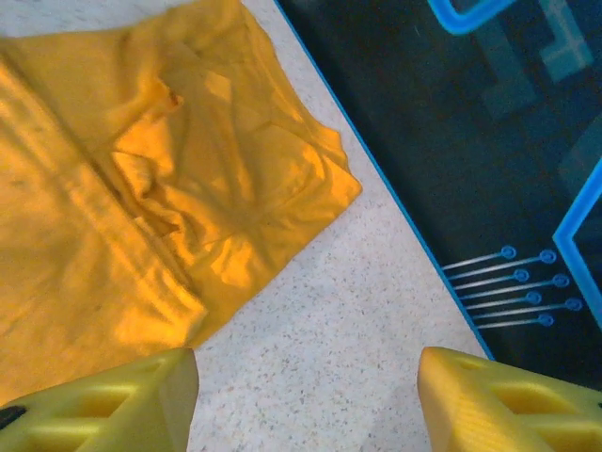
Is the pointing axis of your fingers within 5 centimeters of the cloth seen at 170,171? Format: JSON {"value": false}
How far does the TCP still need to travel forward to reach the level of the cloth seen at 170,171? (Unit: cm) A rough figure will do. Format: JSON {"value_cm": 19}
